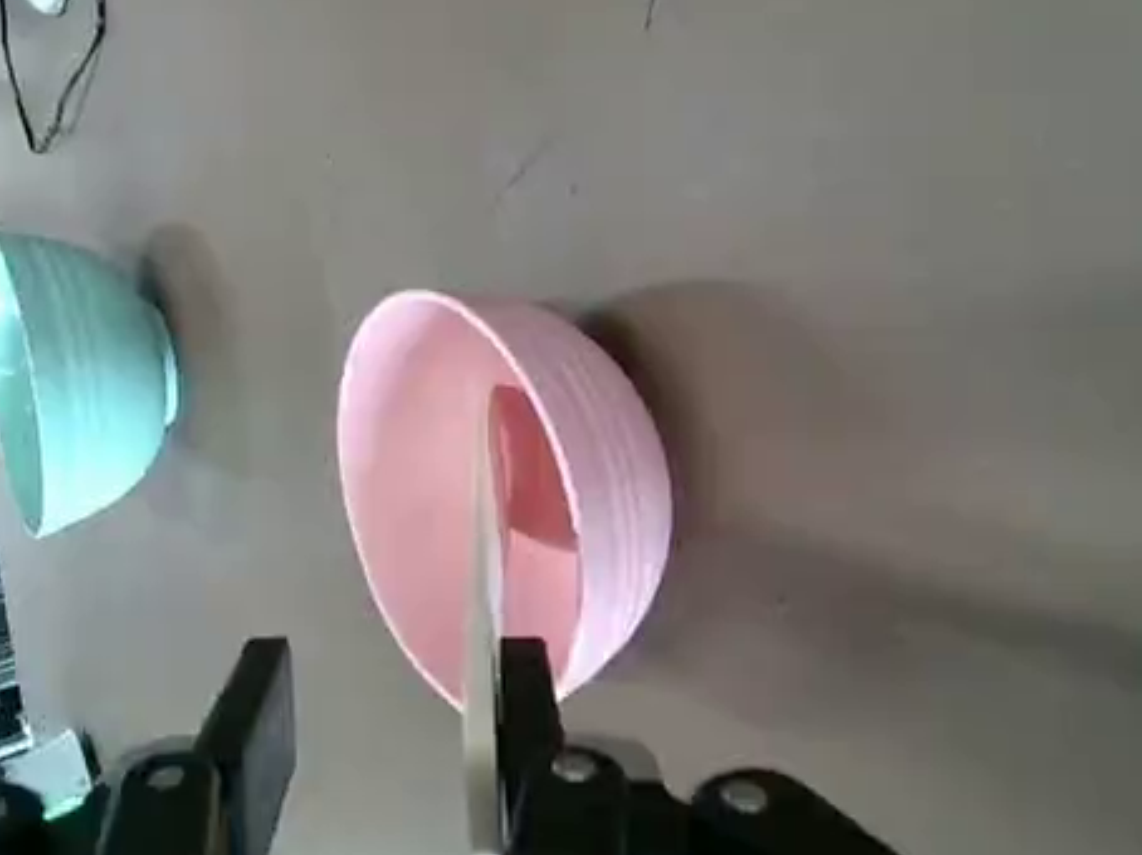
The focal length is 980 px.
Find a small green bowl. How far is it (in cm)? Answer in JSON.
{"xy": [76, 350], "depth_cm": 55.9}
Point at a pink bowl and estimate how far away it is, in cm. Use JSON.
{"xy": [584, 458], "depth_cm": 22.1}
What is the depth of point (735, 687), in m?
0.262
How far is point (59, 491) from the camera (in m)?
0.563
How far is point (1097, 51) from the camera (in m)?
0.168
